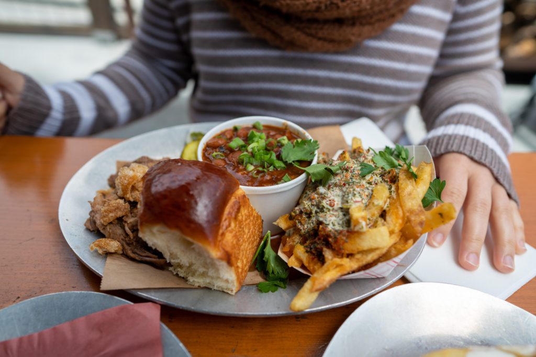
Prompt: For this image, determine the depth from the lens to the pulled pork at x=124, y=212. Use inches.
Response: About 13.9 inches.

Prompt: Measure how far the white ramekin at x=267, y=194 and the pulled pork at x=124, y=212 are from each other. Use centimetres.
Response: My estimate is 11.5 centimetres.

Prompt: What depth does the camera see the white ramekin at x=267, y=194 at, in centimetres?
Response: Estimated at 35.6 centimetres.

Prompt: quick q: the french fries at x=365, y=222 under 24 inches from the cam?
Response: yes

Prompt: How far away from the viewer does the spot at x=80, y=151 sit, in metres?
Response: That's 0.485 metres.

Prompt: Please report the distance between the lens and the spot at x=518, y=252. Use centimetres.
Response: Roughly 37.7 centimetres from the viewpoint.

